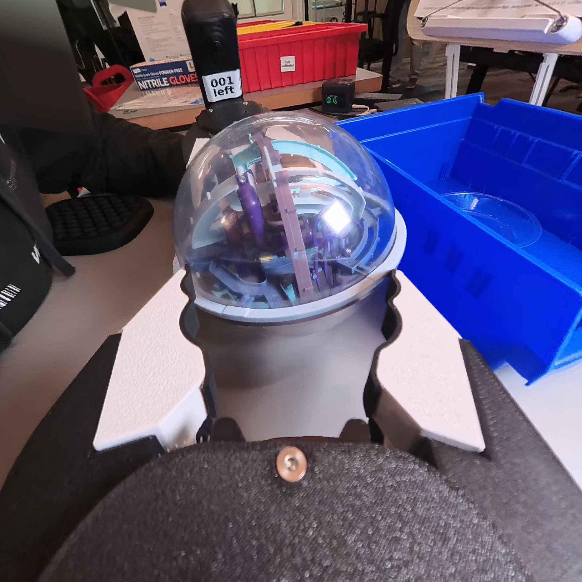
range delta point (524, 105) minus point (549, 475):
8.8 in
camera-nearest of point (305, 530) and point (84, 259):
point (305, 530)
distance camera to point (357, 239):
5.2 in
dist point (305, 530) to point (357, 239):
4.6 in
